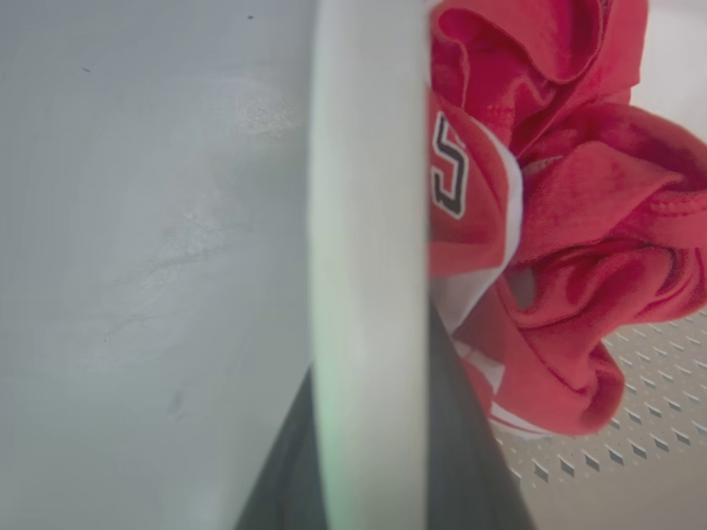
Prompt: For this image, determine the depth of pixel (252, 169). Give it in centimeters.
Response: 20.7

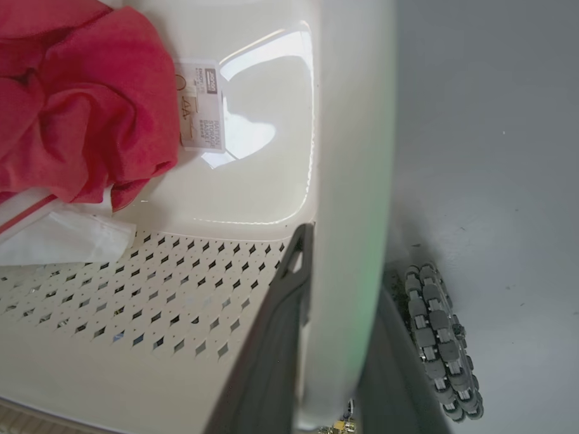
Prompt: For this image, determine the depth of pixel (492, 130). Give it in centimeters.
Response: 38.5

